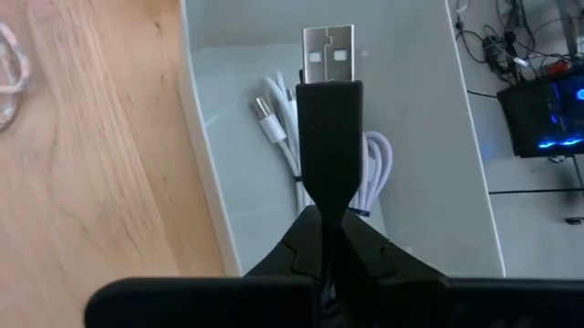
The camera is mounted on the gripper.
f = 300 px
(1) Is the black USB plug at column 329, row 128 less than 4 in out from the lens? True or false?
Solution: true
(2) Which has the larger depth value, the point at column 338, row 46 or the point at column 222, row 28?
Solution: point at column 222, row 28
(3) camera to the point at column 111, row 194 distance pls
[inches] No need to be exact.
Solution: 6
